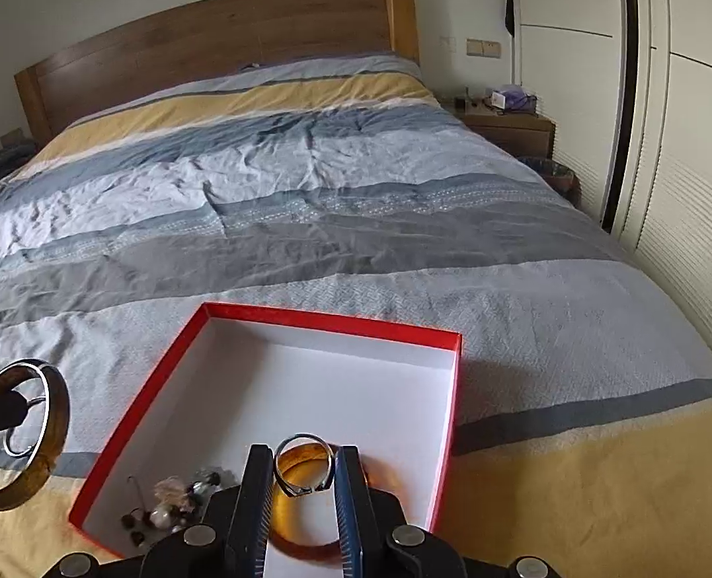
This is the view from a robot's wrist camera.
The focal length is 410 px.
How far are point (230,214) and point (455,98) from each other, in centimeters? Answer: Best guess: 141.3 cm.
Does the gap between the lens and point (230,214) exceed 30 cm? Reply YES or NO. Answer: YES.
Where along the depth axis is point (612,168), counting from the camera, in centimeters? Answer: About 117.8 cm from the camera.
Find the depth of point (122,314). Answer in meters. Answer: Somewhere near 0.380 m.
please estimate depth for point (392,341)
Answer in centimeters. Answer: Somewhere near 29.7 cm.
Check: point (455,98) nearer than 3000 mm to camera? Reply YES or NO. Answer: YES.
